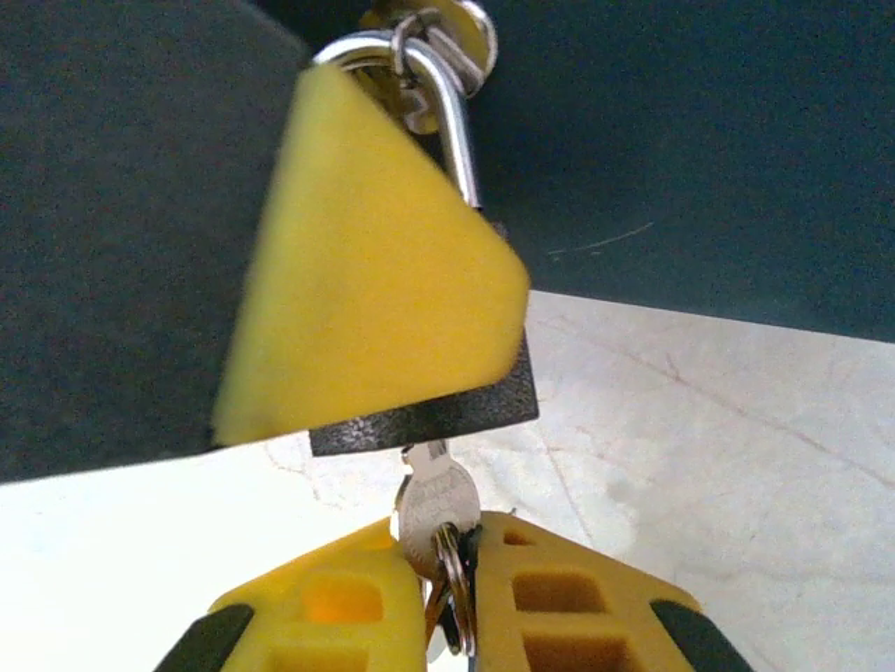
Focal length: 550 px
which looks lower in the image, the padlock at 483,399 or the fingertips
the fingertips
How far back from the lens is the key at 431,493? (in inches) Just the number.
3.2
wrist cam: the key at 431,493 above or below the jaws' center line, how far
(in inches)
up 0.7
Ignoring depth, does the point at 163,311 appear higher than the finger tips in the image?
yes
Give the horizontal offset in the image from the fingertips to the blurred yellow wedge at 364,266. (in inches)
left 0.3
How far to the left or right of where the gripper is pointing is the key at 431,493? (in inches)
left 0.1
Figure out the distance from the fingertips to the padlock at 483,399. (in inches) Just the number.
1.4
